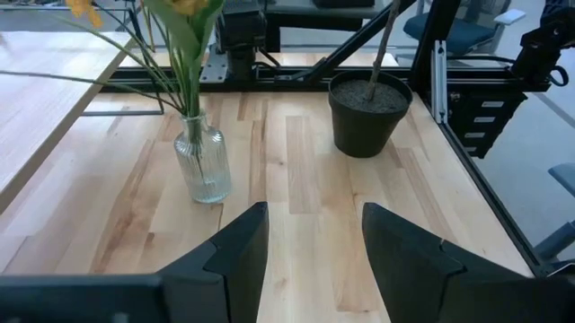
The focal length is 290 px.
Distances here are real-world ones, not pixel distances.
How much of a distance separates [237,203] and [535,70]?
65.0 cm

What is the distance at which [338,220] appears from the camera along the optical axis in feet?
1.239

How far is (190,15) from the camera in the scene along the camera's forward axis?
234 millimetres

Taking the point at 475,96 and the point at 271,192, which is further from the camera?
the point at 475,96

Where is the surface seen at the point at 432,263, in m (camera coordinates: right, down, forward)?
(0.031, 0.022, 0.063)

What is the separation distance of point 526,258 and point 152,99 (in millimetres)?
636

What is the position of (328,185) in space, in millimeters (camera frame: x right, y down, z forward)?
(55, 30, 419)

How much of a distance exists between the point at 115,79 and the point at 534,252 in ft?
2.452

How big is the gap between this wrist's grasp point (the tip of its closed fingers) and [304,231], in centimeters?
26.3

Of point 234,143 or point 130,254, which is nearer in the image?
point 130,254

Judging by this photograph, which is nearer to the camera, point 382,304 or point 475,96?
point 382,304

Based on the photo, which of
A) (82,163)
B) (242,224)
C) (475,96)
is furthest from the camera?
(475,96)

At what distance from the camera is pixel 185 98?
0.292m

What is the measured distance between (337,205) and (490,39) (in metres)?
2.111

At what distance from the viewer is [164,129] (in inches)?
19.68

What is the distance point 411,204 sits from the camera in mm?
398

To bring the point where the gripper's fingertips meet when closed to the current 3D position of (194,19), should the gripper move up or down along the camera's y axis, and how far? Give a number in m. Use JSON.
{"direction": "up", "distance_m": 0.138}

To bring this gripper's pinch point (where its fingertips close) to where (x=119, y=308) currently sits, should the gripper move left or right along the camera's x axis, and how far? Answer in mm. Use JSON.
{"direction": "left", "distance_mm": 31}

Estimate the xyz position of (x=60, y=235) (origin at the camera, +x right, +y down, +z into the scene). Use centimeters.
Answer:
(-28.0, 8.7, 35.2)

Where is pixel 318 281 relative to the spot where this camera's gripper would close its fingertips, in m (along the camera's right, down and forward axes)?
(0.021, 0.110, 0.211)

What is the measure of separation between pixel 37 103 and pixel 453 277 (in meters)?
0.384

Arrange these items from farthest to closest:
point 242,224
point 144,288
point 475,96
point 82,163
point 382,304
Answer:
point 475,96 > point 82,163 > point 382,304 > point 242,224 > point 144,288

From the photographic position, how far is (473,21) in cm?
200.8

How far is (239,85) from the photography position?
581mm

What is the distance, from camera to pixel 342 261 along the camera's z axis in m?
0.337

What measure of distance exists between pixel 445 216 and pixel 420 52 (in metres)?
0.330

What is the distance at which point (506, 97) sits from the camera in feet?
2.011
